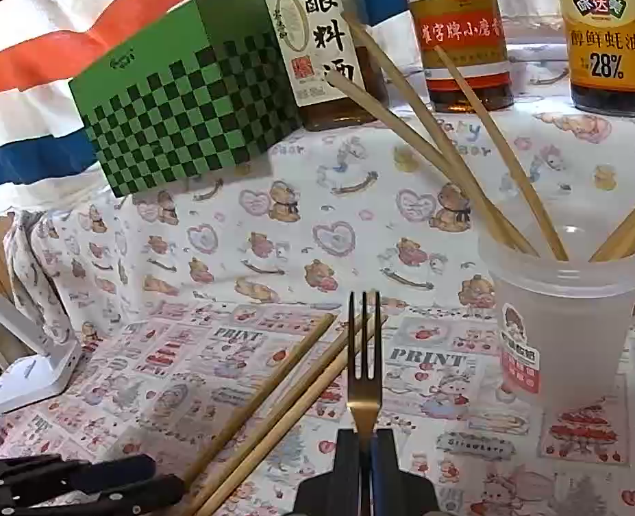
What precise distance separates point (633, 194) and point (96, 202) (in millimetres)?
507

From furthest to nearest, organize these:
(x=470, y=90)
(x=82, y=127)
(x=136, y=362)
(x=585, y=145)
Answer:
1. (x=82, y=127)
2. (x=136, y=362)
3. (x=470, y=90)
4. (x=585, y=145)

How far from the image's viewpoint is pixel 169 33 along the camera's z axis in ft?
0.857

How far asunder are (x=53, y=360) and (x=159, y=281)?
15.6 centimetres

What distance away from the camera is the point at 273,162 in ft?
1.046

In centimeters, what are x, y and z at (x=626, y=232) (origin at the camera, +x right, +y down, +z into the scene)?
(15.3, -2.0, 17.0)

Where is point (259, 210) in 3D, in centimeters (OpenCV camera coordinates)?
(-4.9, -4.0, 34.9)

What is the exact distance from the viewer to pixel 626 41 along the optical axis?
0.587ft

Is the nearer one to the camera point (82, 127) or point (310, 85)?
point (310, 85)

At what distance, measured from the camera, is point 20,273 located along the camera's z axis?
56.1 cm

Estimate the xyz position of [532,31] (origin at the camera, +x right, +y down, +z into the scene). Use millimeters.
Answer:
(150, -177, 251)

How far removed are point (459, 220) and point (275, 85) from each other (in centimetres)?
18.3

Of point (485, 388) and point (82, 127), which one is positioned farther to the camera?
point (82, 127)

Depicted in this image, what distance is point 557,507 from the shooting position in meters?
0.150

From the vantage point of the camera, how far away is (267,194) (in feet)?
1.101

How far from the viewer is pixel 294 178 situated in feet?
1.044

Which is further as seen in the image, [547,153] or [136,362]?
[136,362]

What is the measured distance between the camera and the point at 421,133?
0.260 metres

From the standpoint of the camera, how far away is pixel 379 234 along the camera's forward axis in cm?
31.5

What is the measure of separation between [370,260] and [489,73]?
0.169m

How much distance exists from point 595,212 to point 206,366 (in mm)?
319

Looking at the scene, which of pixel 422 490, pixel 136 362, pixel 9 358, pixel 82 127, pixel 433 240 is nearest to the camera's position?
pixel 422 490

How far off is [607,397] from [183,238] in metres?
0.380
